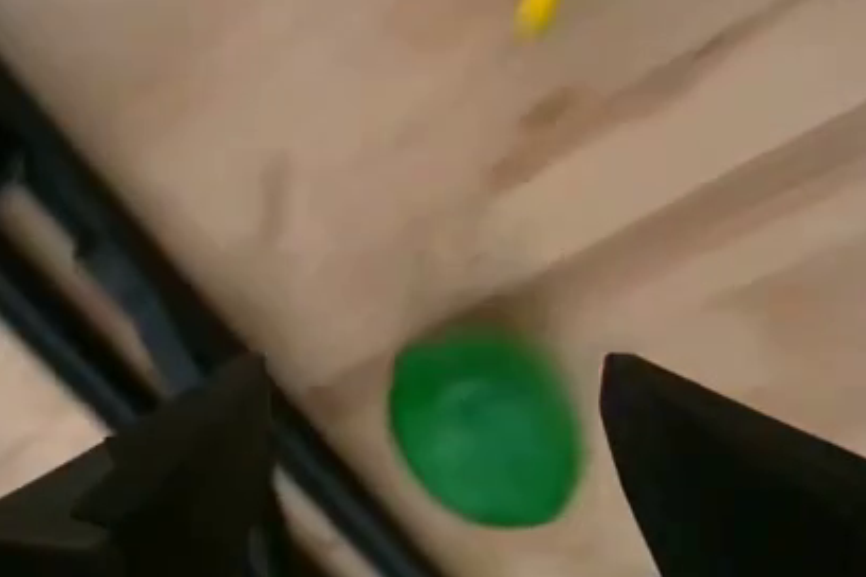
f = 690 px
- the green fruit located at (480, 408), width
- That'd be about 6.3 cm.
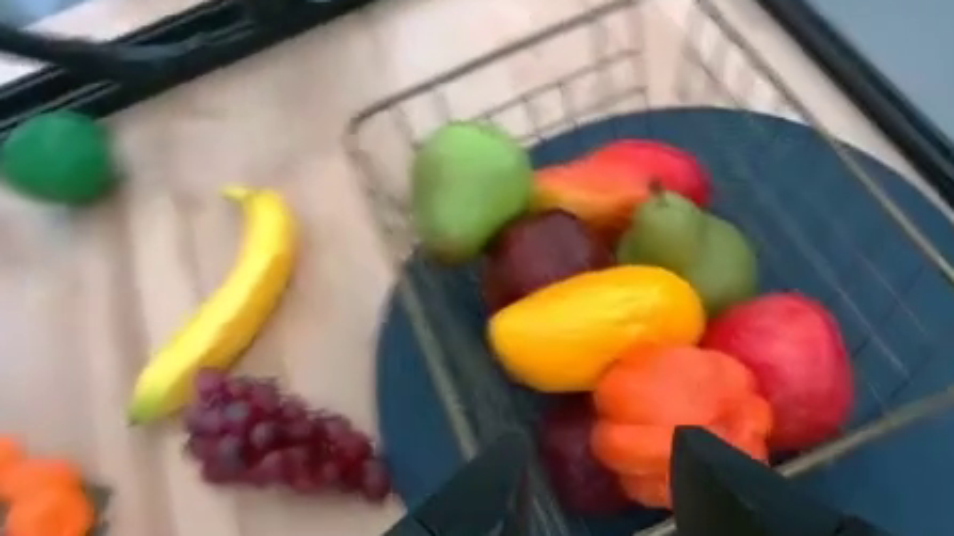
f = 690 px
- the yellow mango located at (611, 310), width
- That'd be about 4.8 cm.
